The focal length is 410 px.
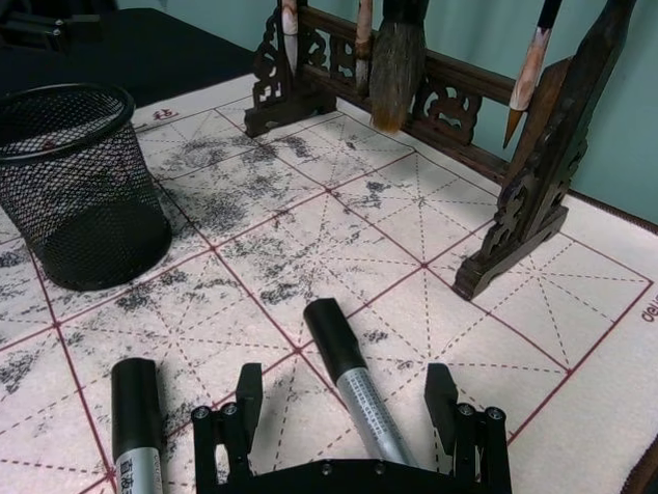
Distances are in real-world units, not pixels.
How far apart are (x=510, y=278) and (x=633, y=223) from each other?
11.6 centimetres

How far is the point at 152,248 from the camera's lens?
265mm

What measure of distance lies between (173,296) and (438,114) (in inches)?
8.13

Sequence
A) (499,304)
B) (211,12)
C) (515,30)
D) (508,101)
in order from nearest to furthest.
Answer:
(508,101) → (499,304) → (515,30) → (211,12)

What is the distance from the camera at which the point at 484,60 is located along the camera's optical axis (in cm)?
34.5

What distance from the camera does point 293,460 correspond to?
181 millimetres

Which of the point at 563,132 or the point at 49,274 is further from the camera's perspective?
the point at 49,274

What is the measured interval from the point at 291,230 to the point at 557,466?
0.202 m

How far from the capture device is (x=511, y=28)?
0.319 metres

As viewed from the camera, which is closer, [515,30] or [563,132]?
[563,132]

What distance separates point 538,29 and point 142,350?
25.5 cm

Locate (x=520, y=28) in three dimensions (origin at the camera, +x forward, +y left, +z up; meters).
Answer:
(0.313, -0.148, 0.168)

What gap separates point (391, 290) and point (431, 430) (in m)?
0.086

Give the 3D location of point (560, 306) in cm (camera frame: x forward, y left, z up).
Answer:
(24.2, -13.7, -3.5)

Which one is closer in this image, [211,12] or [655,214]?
[655,214]

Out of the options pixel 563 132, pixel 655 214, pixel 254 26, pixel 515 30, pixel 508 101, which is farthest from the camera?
pixel 254 26

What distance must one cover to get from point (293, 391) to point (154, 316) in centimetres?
9.7

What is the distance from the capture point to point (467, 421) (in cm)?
13.2

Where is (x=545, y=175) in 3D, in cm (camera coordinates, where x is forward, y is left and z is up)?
(21.7, -11.5, 3.8)

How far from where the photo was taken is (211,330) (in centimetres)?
23.1

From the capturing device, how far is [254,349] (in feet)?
0.731

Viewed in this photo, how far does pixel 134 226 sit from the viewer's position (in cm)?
24.7

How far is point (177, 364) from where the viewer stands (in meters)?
0.216
